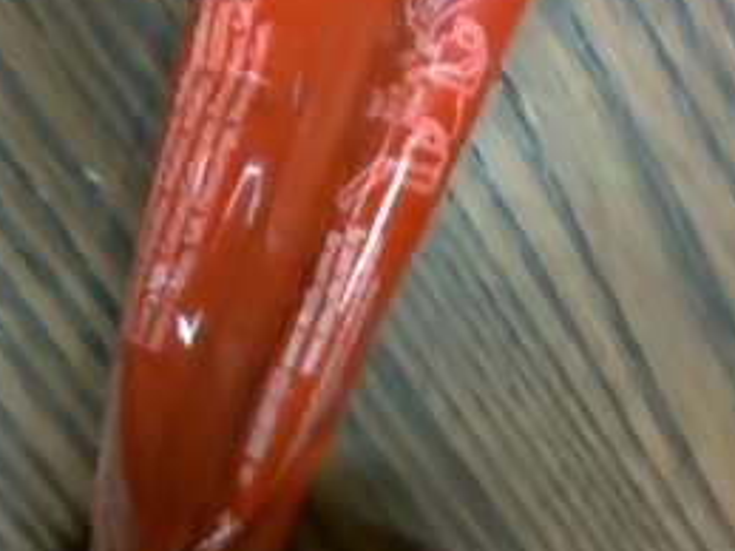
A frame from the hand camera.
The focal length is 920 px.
The red packet @ (333, 225) sits 0.07 m from the camera.
Measured from the camera, the surface at (24, 359) is 0.09 m away.
The surface at (109, 157) lies at roughly 0.09 m from the camera.
Measured point to point, the surface at (146, 83) and the surface at (625, 123) are 0.05 m apart.
In this image, the depth of the surface at (146, 83) is roughly 0.09 m.
